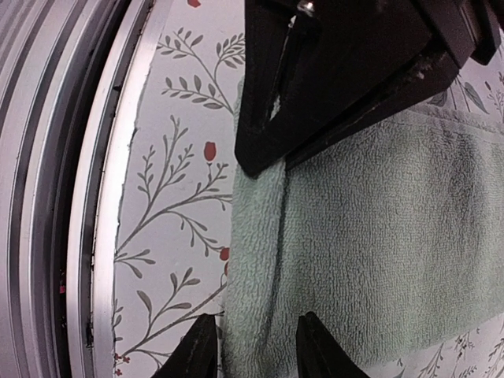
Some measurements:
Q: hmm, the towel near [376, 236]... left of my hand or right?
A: right
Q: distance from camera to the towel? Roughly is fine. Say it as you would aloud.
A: eleven centimetres
